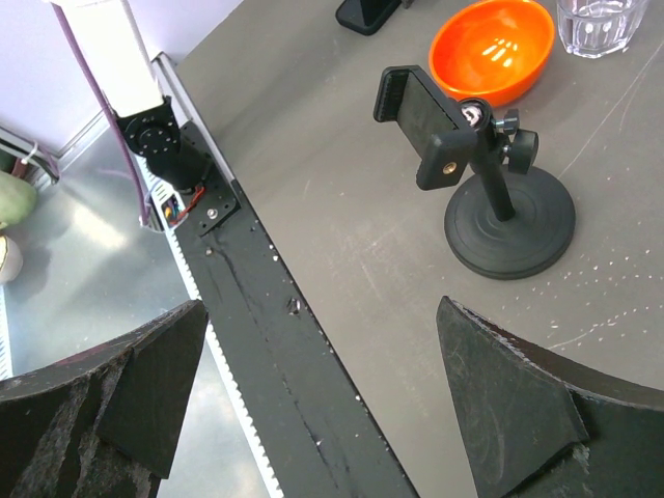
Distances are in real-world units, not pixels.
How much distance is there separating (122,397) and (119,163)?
693 mm

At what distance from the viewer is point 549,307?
34.6 centimetres

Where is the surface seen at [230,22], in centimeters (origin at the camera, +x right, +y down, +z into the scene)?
(-16.9, -38.5, 67.5)

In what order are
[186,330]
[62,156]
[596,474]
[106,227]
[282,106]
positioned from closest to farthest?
[596,474] < [186,330] < [282,106] < [106,227] < [62,156]

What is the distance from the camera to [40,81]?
674 millimetres

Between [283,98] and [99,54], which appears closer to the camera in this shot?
[99,54]

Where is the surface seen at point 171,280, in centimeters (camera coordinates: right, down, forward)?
(-21.4, 3.8, 54.1)

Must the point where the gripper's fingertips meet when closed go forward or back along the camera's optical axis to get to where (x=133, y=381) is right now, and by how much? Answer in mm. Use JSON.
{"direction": "back", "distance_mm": 56}

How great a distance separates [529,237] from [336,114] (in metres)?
0.281

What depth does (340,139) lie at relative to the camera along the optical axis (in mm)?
498

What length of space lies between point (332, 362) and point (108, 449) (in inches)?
13.39

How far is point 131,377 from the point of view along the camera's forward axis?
0.301 feet

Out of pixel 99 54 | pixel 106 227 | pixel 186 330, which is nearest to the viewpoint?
pixel 186 330

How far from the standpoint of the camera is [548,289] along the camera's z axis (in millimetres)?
350

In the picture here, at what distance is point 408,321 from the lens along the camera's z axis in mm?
394

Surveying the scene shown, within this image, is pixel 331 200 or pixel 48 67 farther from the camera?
pixel 48 67

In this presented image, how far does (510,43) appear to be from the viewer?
404 mm

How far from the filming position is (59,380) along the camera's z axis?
0.077 meters

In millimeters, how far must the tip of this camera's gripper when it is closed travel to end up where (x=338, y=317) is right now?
282

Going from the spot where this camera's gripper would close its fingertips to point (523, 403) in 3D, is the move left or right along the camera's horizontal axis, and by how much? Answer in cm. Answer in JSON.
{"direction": "right", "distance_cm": 4.4}

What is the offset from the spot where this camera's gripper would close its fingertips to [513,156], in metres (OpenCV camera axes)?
(0.114, -0.079, 0.097)

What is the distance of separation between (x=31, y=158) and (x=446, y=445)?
0.819m

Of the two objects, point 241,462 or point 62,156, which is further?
point 62,156

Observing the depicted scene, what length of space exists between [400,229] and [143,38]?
1.977ft

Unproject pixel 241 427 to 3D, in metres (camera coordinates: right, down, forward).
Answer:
(-0.097, 0.187, 0.431)

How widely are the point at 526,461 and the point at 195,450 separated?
445mm

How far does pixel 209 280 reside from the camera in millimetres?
511
